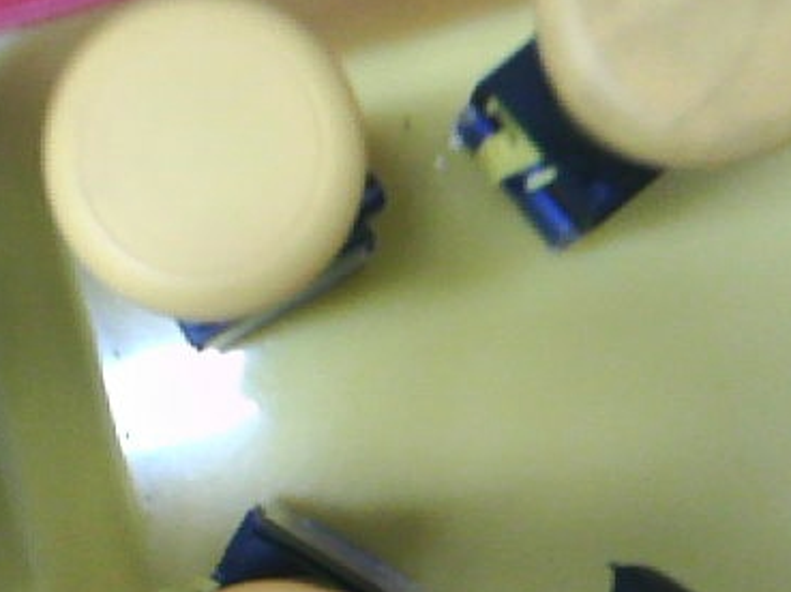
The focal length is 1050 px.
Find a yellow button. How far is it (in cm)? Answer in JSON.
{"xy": [202, 142], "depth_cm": 12.5}
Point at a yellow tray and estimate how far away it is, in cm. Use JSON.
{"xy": [702, 395], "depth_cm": 19.7}
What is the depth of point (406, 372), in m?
0.201
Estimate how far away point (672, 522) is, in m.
0.197
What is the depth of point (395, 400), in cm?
20.1
